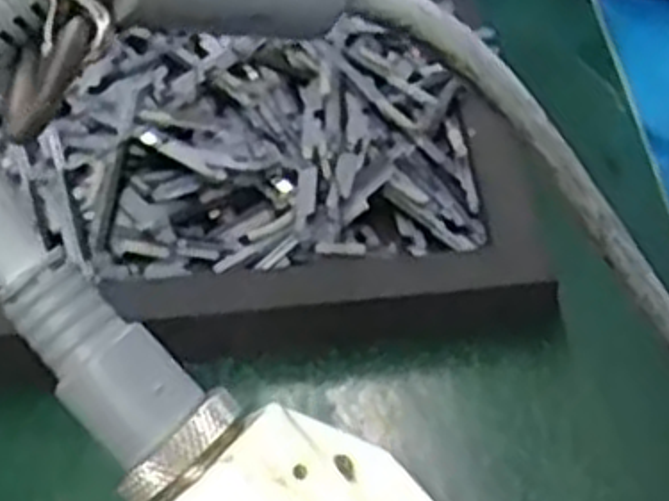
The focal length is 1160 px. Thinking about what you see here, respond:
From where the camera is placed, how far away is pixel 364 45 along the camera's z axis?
0.58 metres

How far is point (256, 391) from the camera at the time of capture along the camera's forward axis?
18.81 inches

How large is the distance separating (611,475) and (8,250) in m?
0.30

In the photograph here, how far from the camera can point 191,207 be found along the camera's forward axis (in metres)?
0.53

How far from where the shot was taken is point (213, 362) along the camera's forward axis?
48.8cm

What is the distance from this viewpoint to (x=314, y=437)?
0.591ft

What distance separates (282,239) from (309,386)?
67 millimetres

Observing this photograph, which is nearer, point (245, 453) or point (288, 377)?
point (245, 453)

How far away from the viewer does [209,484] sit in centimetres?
16.8

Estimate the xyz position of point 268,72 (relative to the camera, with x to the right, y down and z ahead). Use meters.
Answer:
(-0.032, -0.086, 0.560)

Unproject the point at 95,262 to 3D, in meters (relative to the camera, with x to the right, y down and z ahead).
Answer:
(-0.102, 0.005, 0.513)

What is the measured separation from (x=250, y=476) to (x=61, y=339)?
3.4cm

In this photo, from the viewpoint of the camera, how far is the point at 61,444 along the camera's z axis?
0.46 m

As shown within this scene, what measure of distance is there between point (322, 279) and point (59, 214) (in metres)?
0.12

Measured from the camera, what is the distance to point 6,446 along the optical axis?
0.47m

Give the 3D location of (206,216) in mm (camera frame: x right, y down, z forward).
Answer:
(-57, -15, 523)

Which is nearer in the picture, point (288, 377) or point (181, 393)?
point (181, 393)

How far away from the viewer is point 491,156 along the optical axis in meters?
0.54

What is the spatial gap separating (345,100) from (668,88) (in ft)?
1.31

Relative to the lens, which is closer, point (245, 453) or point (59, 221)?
point (245, 453)

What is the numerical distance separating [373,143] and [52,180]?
0.470ft
